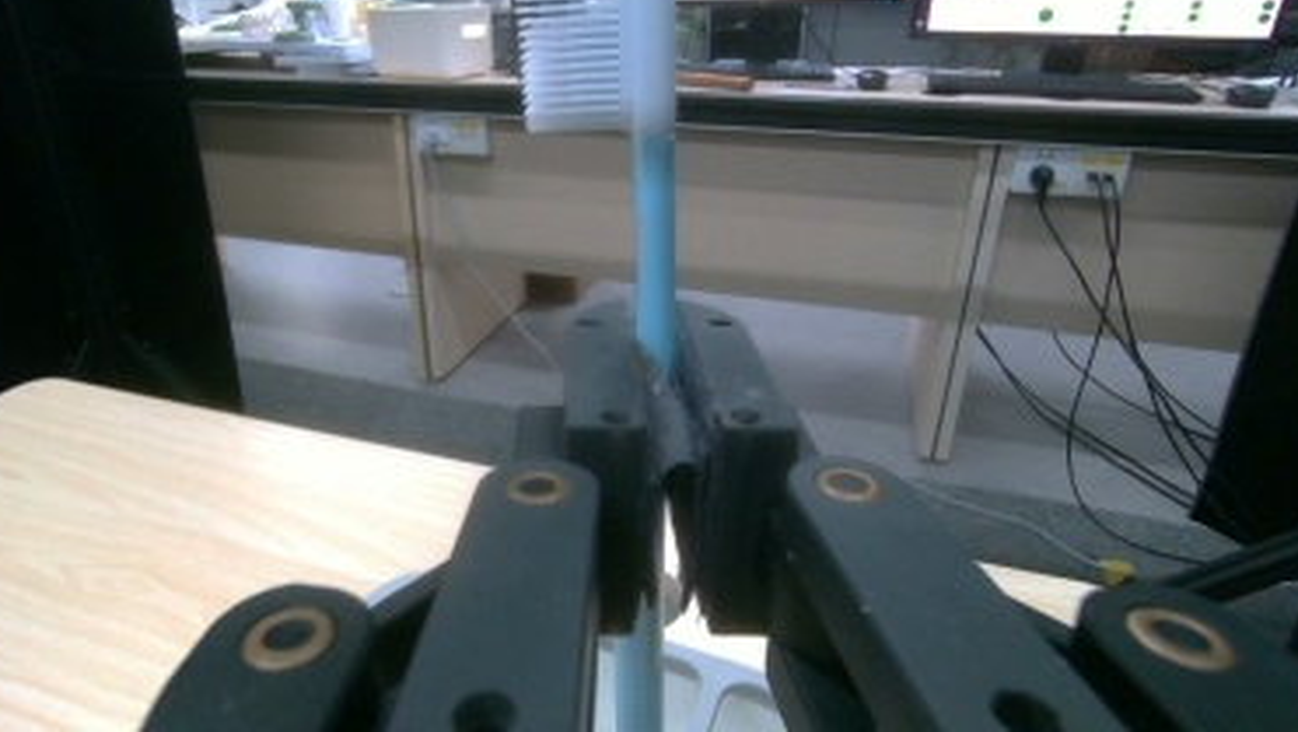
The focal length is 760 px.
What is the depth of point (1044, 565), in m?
1.295
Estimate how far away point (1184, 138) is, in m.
0.852
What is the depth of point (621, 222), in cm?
157.9
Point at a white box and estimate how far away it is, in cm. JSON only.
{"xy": [435, 40], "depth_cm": 156.0}
